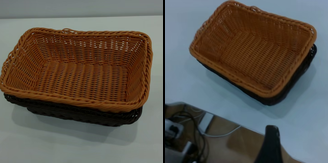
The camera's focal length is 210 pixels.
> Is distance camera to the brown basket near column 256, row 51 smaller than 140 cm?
yes
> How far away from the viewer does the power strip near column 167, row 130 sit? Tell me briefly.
143.5 cm.
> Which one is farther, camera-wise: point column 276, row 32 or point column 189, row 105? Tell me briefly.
Point column 189, row 105 sits farther back.
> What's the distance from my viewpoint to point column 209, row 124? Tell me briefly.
147.8 cm.
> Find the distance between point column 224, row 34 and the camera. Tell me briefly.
Roughly 62.1 cm from the viewpoint.
